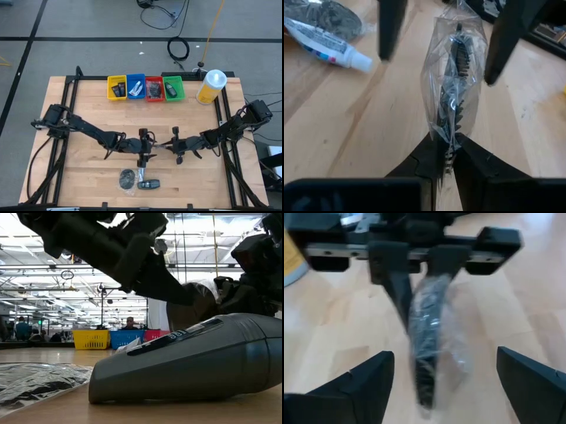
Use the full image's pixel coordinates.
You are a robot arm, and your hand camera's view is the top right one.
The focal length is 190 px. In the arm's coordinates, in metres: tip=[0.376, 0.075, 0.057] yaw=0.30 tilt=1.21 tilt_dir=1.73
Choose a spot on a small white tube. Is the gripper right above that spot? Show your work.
Small white tube: pixel (324, 50)
Where the gripper would land: (443, 139)
Gap right in the picture ~ -0.104 m
Gap up in the picture ~ 0.105 m
Picture right, in the arm's axes = (cos(yaw), sin(yaw)) = (cos(0.30), sin(0.30)) = (0.955, 0.296)
Picture up, in the arm's axes = (-sin(yaw), cos(yaw)) = (-0.296, 0.955)
Move = gap right * picture right + gap up * picture up = -0.104 * (0.955, 0.296) + 0.105 * (-0.296, 0.955) = (-0.130, 0.069) m
Target = tip + move = (0.376, 0.075) + (-0.130, 0.069) = (0.246, 0.144) m
Length of the move = sqrt((-0.130)**2 + 0.069**2) = 0.147 m
Lined up (within 0.02 m)? 0.147 >= 0.02, so no
